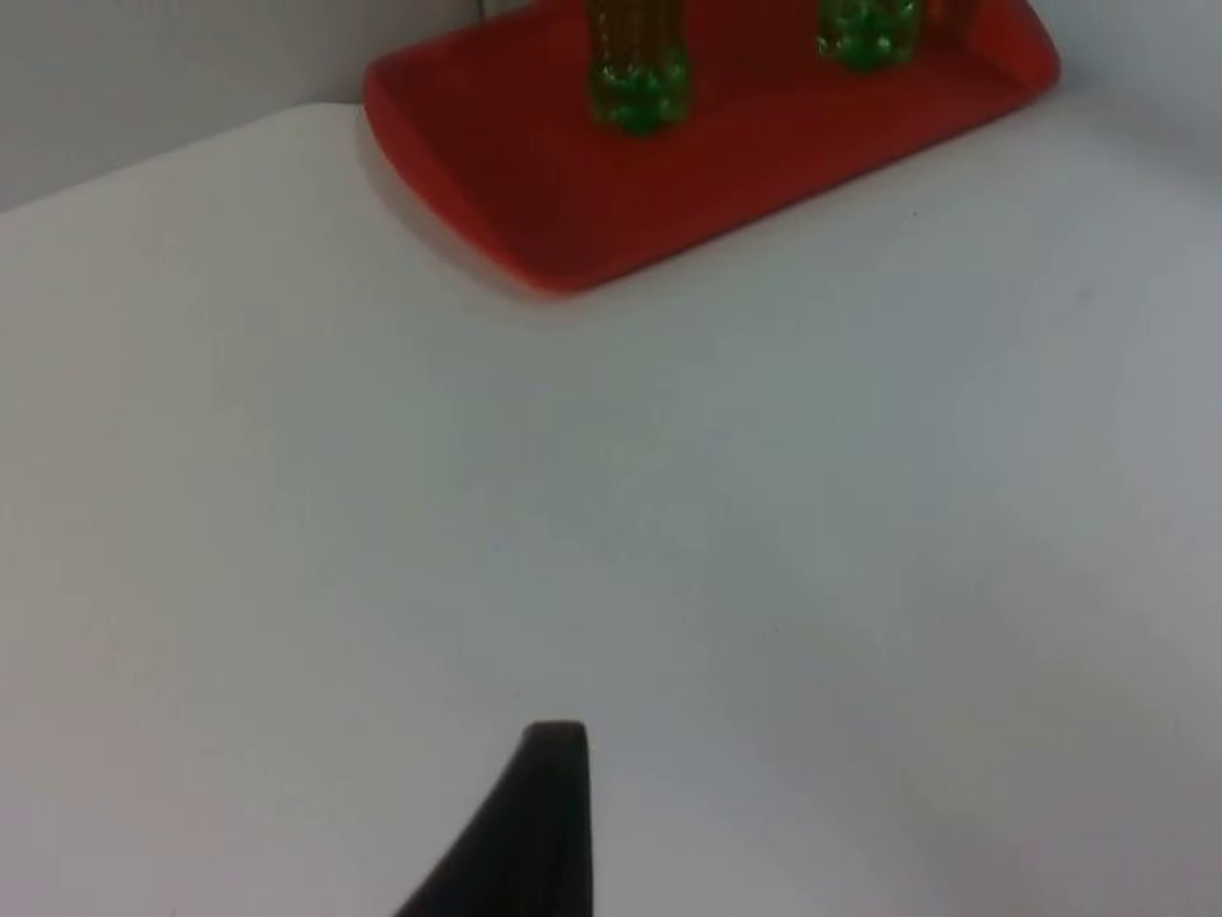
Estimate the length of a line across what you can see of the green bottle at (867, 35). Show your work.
Real span ≈ 5.8 cm
Edges: (820, 35), (919, 35)
Apparent span = 919 - 820 = 99 px
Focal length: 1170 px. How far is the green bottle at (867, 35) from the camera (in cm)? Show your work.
Distance = focal length × real span / apparent span = 1170 × 5.8 / 99 = 68.5 cm
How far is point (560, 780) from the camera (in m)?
0.102
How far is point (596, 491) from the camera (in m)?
0.522
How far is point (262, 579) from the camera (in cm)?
50.2
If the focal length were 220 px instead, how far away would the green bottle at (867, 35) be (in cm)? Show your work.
Distance = focal length × real span / apparent span = 220 × 5.8 / 99 = 12.9 cm
